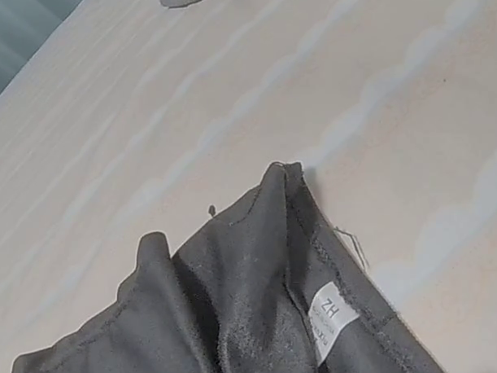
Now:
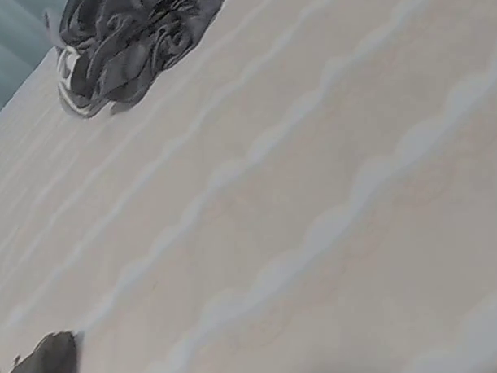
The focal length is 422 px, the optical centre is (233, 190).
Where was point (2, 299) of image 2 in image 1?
[107, 190]
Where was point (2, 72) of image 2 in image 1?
[32, 26]
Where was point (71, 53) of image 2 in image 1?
out of view
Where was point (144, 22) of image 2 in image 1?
out of view
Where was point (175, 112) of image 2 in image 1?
out of view
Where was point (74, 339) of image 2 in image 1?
[303, 174]
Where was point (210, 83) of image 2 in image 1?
out of view
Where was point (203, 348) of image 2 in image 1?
out of view
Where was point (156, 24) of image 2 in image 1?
out of view
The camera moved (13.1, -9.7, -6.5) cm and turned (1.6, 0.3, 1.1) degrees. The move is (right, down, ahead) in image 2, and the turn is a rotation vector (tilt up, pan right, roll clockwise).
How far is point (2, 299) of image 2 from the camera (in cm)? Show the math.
Match in image 1: (107, 190)
Lens distortion: too large to triangulate
Depth ≈ 37.9 cm
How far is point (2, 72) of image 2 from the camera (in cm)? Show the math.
Match in image 1: (32, 26)
Lens distortion: too large to triangulate
Depth ≈ 150.8 cm
